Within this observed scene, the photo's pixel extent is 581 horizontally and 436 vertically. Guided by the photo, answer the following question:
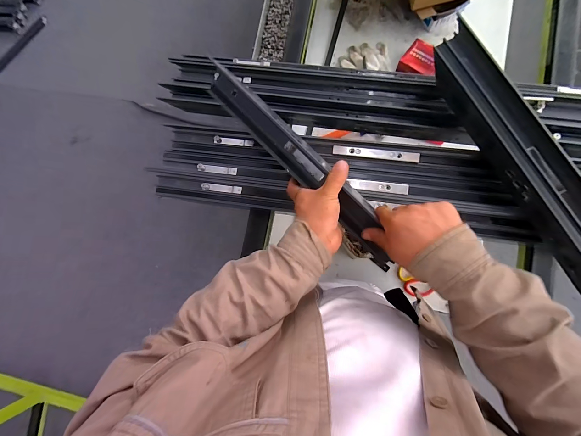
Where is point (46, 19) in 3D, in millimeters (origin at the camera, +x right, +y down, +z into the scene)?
(-1628, -1324, 1760)

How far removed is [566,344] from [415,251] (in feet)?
0.497

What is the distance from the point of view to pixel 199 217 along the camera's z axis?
4.868ft

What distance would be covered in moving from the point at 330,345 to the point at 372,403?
0.234ft

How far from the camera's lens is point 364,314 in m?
0.357

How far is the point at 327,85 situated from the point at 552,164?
40.5 cm

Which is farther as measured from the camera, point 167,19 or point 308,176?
point 167,19

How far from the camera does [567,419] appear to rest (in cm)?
22.7

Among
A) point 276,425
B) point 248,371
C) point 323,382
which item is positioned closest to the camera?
point 276,425

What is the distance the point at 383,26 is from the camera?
844mm

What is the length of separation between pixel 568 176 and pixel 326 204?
36.7 centimetres

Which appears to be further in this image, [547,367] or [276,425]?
[547,367]

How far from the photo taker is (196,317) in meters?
0.314

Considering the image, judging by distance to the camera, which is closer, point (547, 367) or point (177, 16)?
point (547, 367)

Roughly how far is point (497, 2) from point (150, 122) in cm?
186.1

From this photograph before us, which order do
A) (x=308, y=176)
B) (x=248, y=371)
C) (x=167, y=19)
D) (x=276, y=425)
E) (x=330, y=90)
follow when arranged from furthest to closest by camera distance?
(x=167, y=19) > (x=330, y=90) > (x=308, y=176) > (x=248, y=371) > (x=276, y=425)

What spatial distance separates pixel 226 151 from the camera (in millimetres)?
562

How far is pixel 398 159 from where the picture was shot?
504 mm

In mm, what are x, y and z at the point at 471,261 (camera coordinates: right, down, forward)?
(195, 47, 284)

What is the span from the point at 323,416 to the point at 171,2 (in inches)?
104.45

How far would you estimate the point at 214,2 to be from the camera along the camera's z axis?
2035mm

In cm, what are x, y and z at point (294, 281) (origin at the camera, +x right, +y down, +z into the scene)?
(0.5, 8.0, 33.4)

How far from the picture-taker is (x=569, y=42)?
526 millimetres
